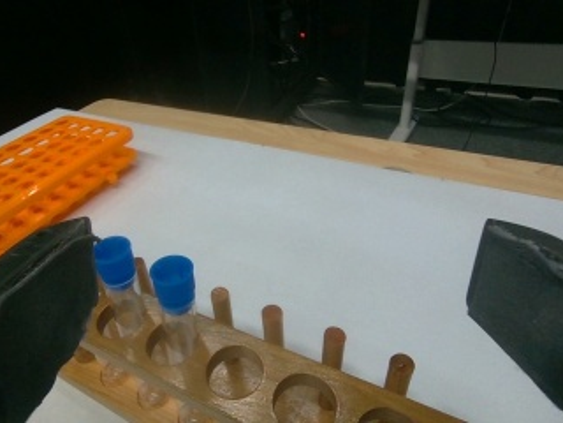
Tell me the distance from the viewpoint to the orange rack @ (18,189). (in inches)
14.1 in
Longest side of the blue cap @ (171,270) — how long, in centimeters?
2.2 cm
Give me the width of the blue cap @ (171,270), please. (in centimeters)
1.4 cm
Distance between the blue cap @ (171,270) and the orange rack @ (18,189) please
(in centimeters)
28.4 cm
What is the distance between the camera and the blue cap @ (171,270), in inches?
5.7 in
